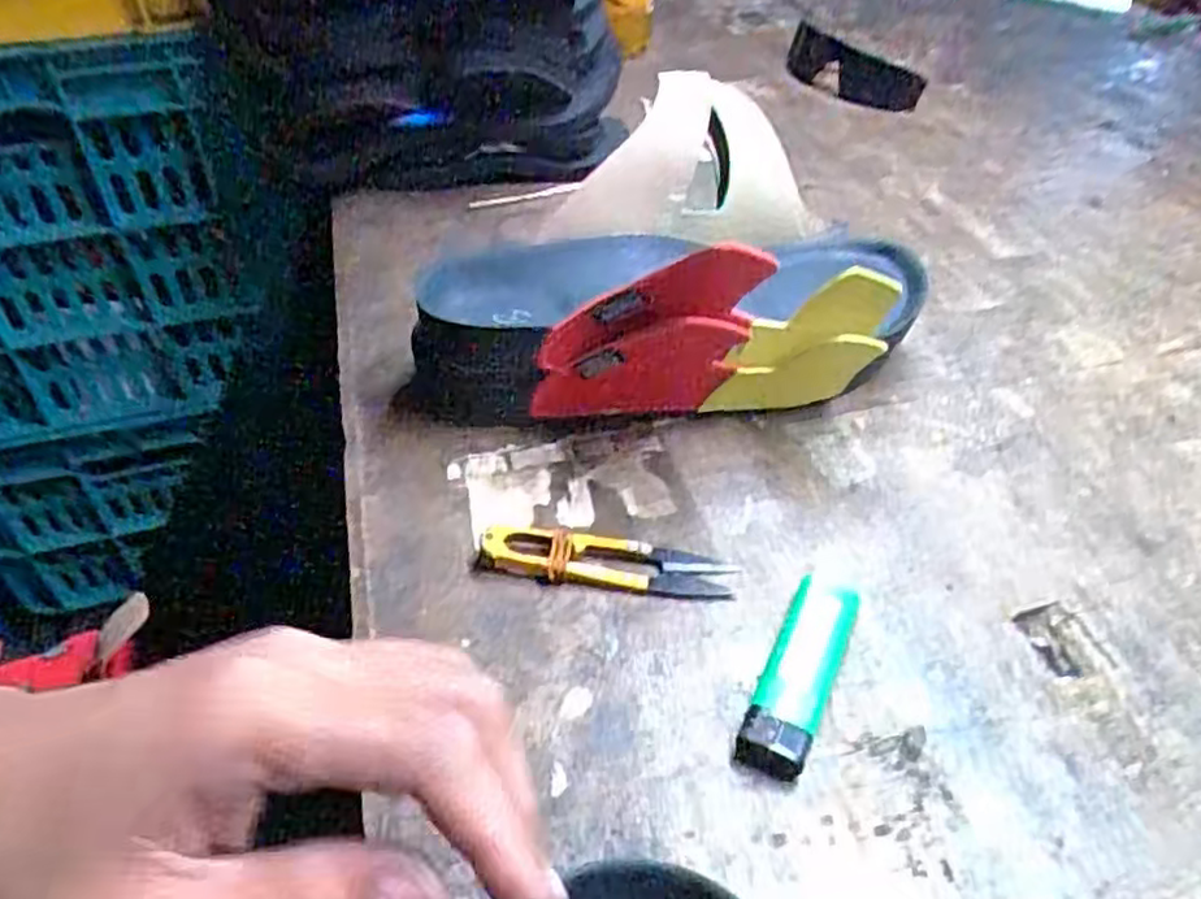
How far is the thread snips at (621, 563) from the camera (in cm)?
35.2
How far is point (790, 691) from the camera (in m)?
0.30
